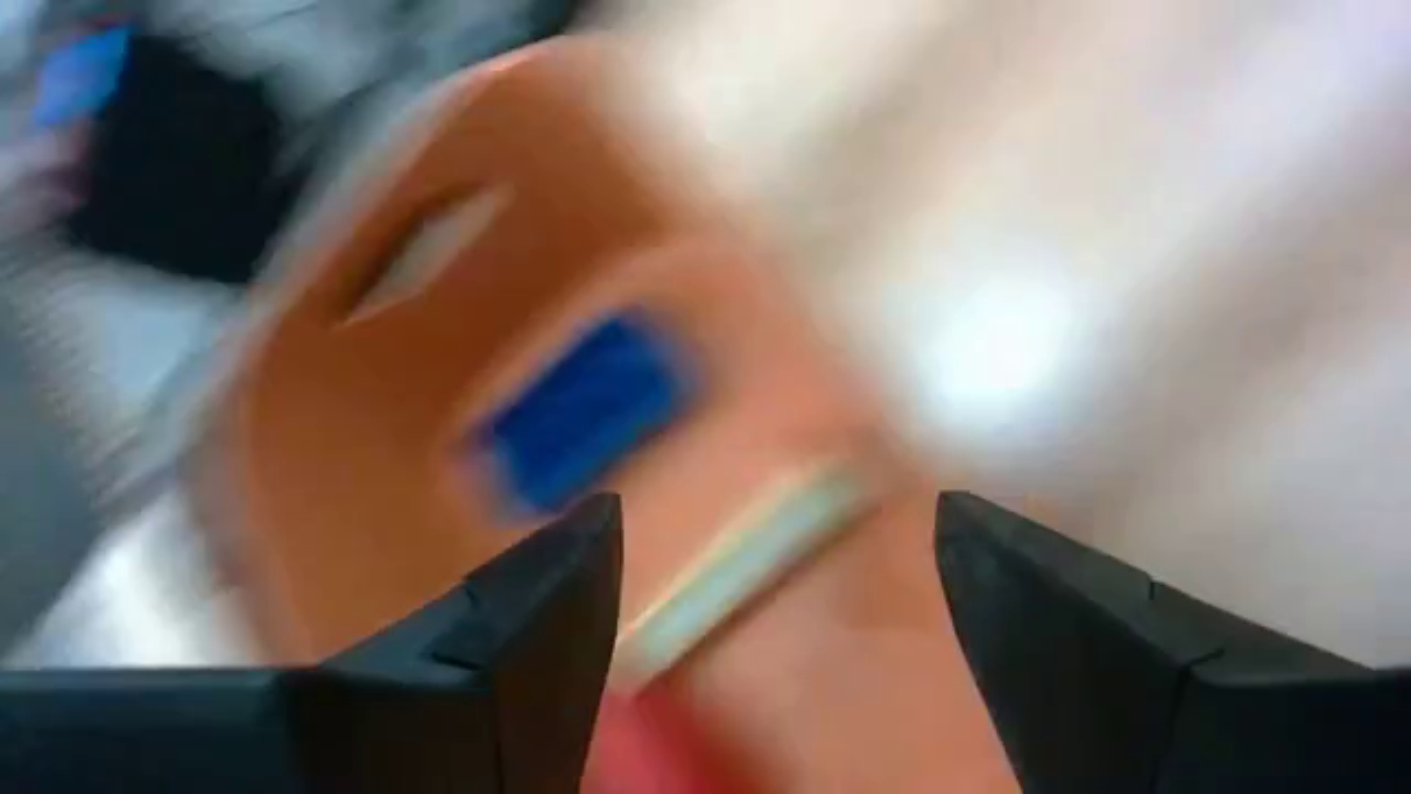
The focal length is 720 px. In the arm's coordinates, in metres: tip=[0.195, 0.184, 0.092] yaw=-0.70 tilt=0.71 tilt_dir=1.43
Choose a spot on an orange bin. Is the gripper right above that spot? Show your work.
Orange bin: pixel (356, 508)
Where the gripper would land: (889, 544)
Error right in the picture ≈ -0.140 m
Error up in the picture ≈ 0.011 m
Picture right, in the arm's axes = (cos(yaw), sin(yaw)) = (cos(-0.70), sin(-0.70)) = (0.765, -0.644)
Picture up, in the arm's axes = (-sin(yaw), cos(yaw)) = (0.644, 0.765)
Move = error right * picture right + error up * picture up = -0.140 * (0.765, -0.644) + 0.011 * (0.644, 0.765) = (-0.100, 0.099) m
Goal = tip + move = (0.195, 0.184) + (-0.100, 0.099) = (0.095, 0.283) m
Distance to move = sqrt((-0.100)^2 + 0.099^2) = 0.141 m
Lined up (within 0.02 m)? 0.141 >= 0.02, so no
